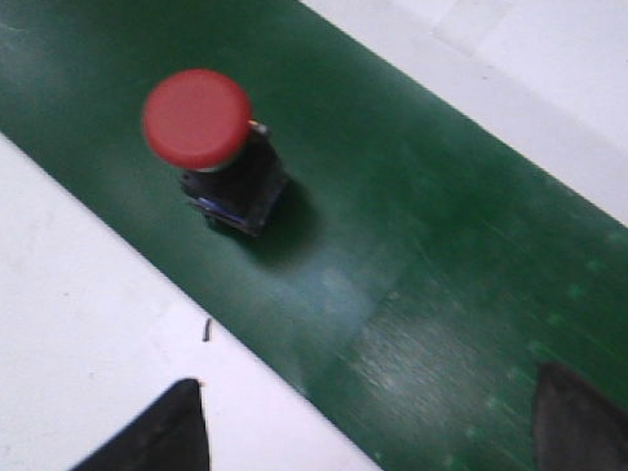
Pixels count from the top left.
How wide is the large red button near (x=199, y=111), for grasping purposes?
38mm

